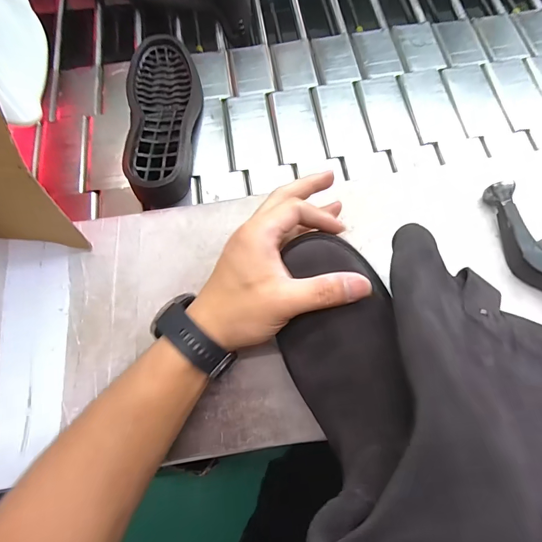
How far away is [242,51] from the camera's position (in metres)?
0.546

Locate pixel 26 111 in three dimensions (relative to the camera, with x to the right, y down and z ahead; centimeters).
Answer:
(-22.1, -14.4, 31.9)

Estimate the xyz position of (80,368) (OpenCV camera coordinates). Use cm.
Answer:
(-17.4, 8.9, 32.0)

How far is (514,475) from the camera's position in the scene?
15.4 centimetres

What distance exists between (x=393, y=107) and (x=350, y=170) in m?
0.127

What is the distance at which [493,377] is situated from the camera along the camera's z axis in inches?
8.46

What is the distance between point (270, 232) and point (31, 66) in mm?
285

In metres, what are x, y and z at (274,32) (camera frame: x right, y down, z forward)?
(0.009, -0.572, 0.859)

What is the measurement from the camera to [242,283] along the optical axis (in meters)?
0.254

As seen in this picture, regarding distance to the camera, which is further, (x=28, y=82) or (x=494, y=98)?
(x=494, y=98)

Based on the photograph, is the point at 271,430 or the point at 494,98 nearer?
the point at 271,430

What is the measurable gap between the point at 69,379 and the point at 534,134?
0.633 meters

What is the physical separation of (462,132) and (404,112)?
0.271 feet

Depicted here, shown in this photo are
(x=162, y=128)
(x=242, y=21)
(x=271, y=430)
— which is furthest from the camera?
(x=242, y=21)

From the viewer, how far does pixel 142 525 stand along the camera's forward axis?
0.945 meters

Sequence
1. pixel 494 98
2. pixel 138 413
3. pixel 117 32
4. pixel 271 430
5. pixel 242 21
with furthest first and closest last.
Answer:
pixel 117 32 → pixel 242 21 → pixel 494 98 → pixel 271 430 → pixel 138 413

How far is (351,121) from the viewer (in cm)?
49.7

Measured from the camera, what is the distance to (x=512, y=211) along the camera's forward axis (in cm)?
35.7

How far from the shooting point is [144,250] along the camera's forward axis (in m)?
0.363

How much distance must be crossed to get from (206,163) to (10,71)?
0.217 m

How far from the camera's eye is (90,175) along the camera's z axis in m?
0.465

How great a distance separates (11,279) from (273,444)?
0.986 ft

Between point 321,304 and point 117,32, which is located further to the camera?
point 117,32
